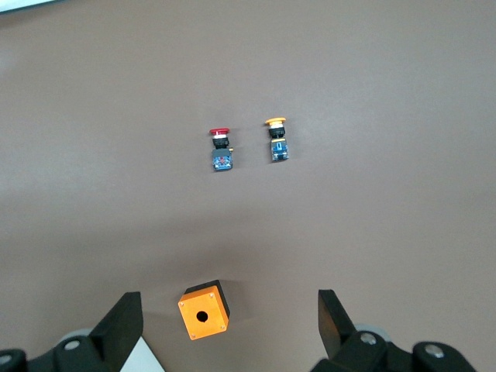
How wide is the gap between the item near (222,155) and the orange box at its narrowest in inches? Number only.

8.7

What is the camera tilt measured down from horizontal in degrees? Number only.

84

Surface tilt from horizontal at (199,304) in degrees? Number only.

1

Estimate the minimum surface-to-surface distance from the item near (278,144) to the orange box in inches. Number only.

10.4

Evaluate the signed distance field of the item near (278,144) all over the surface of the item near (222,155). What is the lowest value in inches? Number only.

2.8

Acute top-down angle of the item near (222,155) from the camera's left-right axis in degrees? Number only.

85

